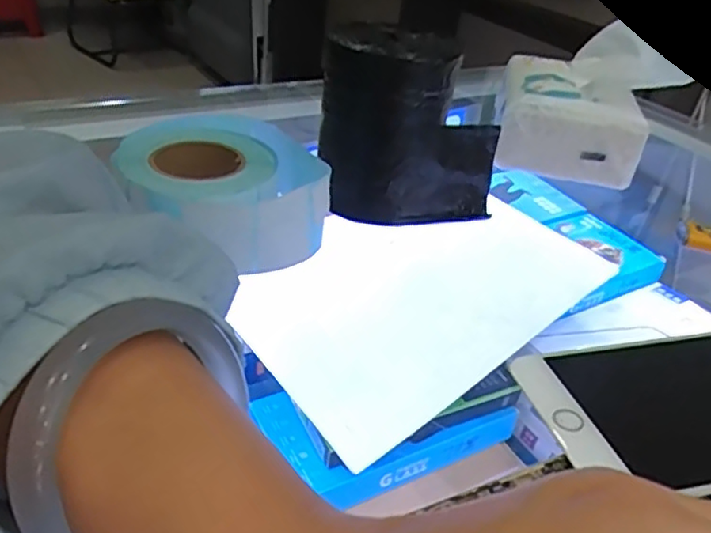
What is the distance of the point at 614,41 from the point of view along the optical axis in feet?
1.47

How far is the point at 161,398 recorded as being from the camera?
14.5 centimetres

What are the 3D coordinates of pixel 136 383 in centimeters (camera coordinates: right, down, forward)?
(-5.2, 2.8, 14.6)

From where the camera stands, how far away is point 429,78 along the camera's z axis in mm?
305

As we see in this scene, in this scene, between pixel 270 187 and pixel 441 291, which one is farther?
pixel 441 291

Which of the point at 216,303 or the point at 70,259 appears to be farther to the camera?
the point at 216,303

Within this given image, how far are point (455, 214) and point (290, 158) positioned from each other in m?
0.10

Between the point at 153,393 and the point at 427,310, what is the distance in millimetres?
345

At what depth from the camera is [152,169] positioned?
0.925ft

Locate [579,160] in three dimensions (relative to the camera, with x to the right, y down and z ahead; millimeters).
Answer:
(148, -71, 404)

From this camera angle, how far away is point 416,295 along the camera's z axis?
18.16 inches

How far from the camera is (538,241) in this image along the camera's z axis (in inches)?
19.83

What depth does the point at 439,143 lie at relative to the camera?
0.32 metres

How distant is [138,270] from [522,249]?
38.1 centimetres

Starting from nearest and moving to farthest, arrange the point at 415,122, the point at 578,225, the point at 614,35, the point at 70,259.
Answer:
1. the point at 70,259
2. the point at 415,122
3. the point at 614,35
4. the point at 578,225

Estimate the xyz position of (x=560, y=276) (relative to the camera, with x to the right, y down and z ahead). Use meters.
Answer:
(0.174, 0.008, 0.517)

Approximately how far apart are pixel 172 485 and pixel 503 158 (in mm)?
334

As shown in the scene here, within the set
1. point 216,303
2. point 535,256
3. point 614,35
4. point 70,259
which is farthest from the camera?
point 535,256

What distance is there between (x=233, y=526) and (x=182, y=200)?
161 mm

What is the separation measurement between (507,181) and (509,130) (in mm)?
301

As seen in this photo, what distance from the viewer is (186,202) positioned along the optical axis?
0.26 metres

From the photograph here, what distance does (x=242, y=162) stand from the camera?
0.974 feet

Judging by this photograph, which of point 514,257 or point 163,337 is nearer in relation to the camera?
point 163,337
